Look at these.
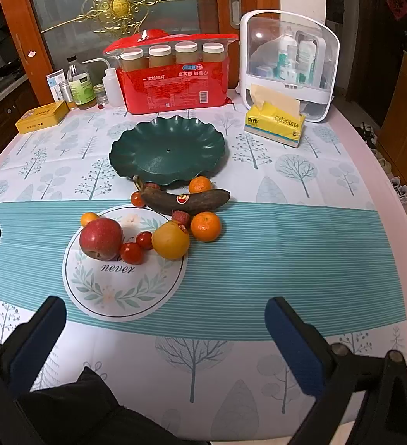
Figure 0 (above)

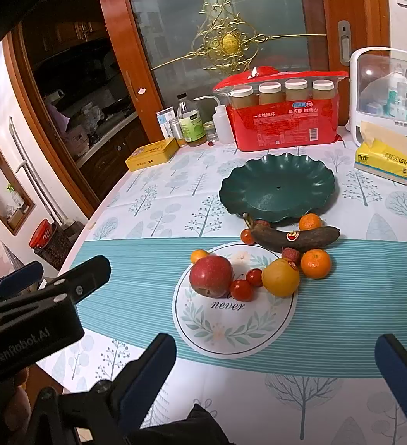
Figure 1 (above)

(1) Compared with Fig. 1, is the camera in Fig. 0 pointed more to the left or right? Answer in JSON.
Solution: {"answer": "right"}
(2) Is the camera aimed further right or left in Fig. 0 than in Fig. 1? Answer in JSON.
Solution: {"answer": "right"}
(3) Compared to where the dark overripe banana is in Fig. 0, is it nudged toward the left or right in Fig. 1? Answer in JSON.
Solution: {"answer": "right"}
